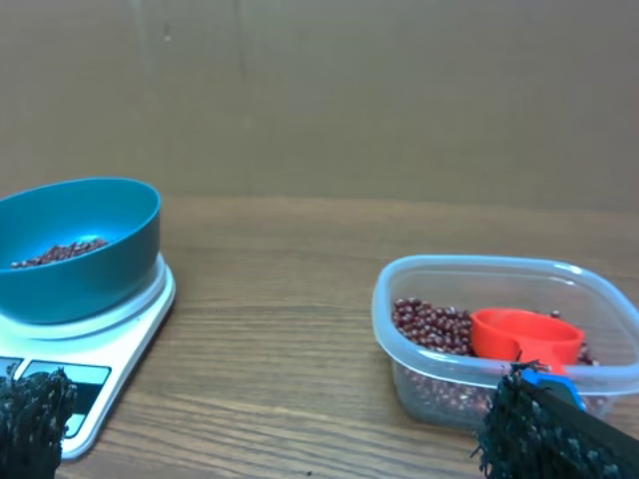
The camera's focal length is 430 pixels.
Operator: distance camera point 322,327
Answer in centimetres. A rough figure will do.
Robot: I'd say 38 centimetres.
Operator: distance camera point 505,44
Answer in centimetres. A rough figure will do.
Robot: I'd say 51 centimetres.
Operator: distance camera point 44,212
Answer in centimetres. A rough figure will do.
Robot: I'd say 40 centimetres.
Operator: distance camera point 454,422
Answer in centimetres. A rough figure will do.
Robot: I'd say 28 centimetres.
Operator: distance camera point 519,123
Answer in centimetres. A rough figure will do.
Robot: I'd say 55 centimetres.
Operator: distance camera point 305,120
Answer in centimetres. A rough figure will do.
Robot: I'd say 57 centimetres.
